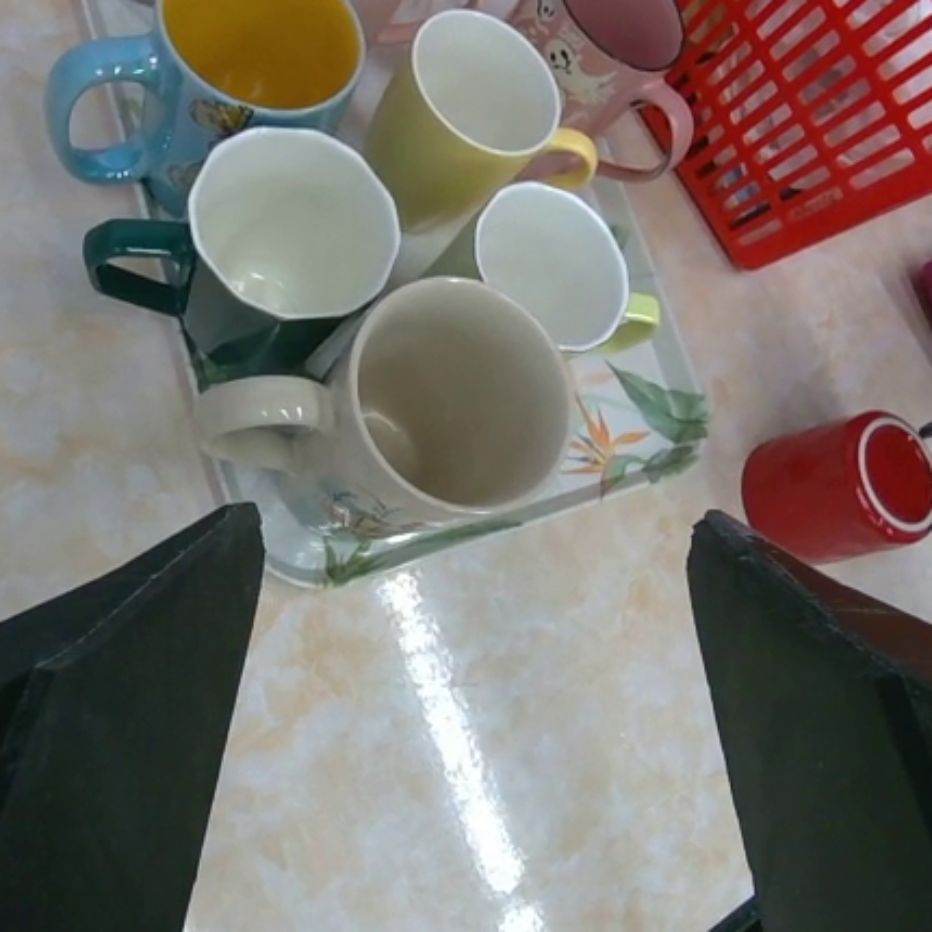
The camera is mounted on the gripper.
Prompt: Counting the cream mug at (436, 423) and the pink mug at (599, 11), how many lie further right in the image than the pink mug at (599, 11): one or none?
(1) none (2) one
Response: 1

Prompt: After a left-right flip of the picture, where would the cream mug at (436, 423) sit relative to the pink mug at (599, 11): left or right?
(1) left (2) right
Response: 2

